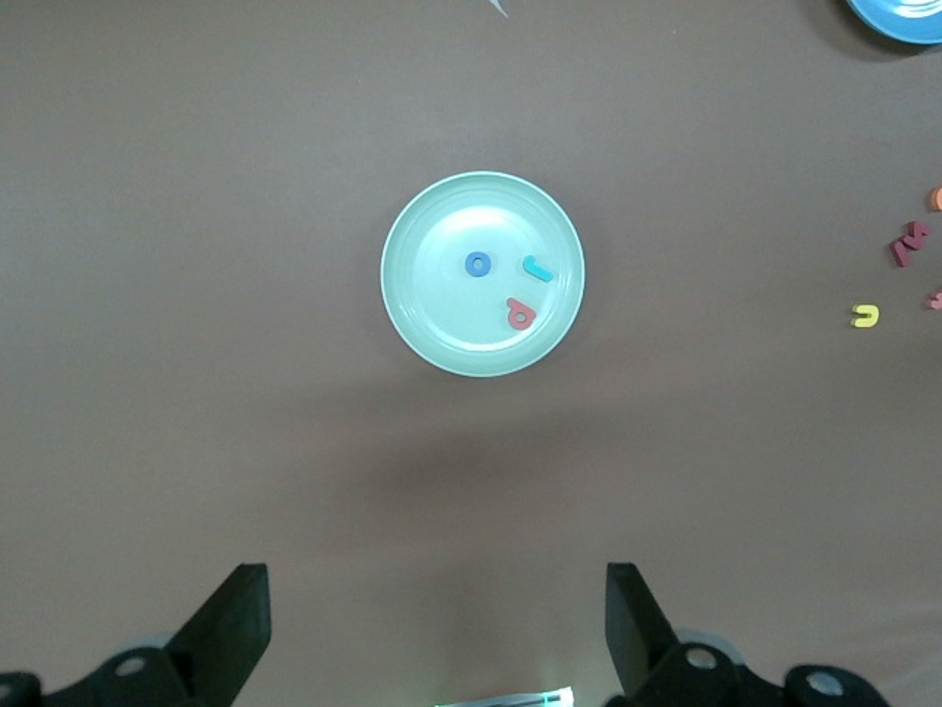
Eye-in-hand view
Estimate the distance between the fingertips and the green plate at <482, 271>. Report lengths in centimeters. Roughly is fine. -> About 44 centimeters
